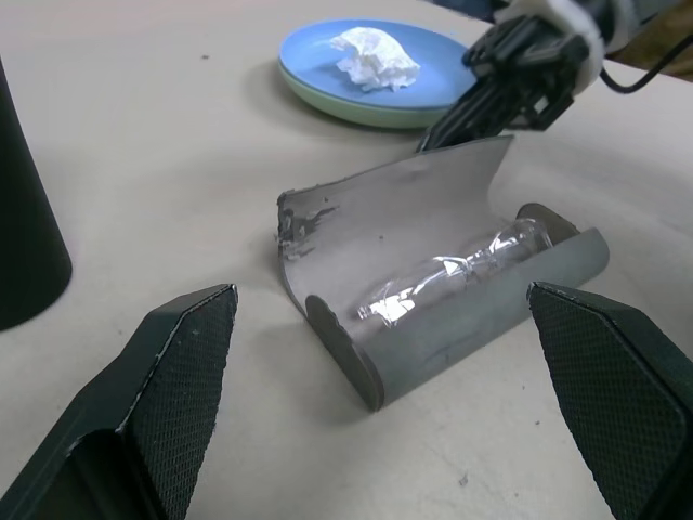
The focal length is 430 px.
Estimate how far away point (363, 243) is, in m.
0.22
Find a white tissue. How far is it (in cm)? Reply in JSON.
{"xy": [379, 64], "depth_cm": 35.0}
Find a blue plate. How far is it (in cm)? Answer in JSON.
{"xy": [309, 59], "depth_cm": 39.5}
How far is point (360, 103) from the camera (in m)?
0.31
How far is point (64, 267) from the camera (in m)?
0.19
